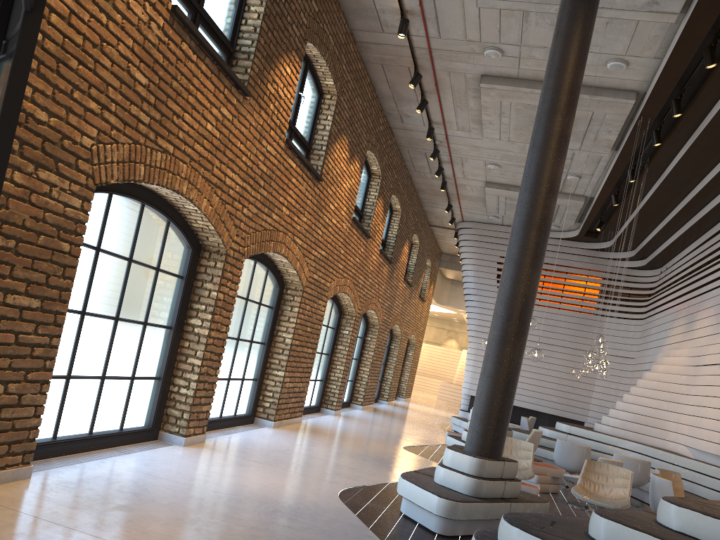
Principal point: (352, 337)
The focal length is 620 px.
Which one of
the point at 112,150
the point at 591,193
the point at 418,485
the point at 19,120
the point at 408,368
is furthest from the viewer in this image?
the point at 408,368

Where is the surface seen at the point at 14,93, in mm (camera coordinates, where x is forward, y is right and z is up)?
(2400, -1310, 944)

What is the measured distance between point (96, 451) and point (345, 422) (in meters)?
7.12

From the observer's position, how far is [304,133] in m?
9.17

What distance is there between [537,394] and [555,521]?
14206mm

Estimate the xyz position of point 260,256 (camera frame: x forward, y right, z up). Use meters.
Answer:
(8.62, -1.28, 1.11)

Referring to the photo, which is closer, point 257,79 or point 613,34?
point 257,79

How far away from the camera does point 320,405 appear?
1335 centimetres

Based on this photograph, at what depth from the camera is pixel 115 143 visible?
4.77 metres

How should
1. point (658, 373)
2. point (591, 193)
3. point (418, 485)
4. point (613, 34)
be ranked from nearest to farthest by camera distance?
point (418, 485), point (613, 34), point (658, 373), point (591, 193)

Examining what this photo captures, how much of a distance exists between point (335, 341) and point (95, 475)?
28.3ft

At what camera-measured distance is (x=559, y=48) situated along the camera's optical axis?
241 inches

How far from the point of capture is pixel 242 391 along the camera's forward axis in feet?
30.1

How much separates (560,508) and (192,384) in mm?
5059

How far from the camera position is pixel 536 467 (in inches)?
362

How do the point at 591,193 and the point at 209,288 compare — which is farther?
the point at 591,193

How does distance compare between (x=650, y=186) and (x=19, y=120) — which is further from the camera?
(x=650, y=186)

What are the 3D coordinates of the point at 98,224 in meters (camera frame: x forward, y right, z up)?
(5.32, -2.18, 0.97)

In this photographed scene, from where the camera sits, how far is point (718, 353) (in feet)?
33.5

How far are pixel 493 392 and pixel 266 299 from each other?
14.4 feet

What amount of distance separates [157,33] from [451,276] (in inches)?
1054

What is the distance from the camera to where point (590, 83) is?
932cm

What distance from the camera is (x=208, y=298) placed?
6.92 metres
